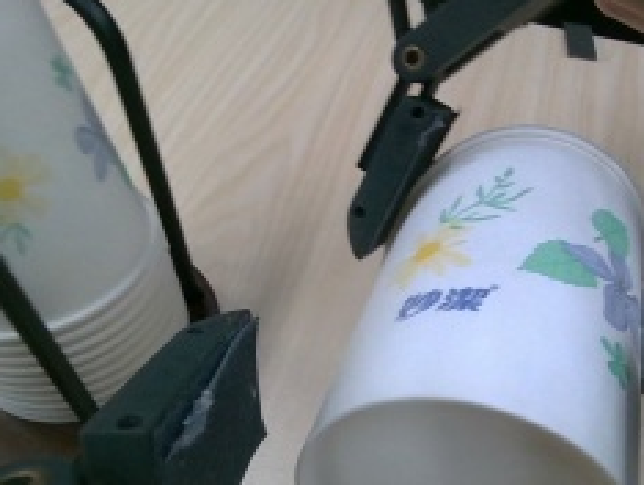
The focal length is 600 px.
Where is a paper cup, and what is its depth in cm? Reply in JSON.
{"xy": [471, 453], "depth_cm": 7.1}
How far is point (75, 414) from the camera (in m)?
0.18
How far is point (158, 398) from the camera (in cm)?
8.6
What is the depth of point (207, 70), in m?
0.36
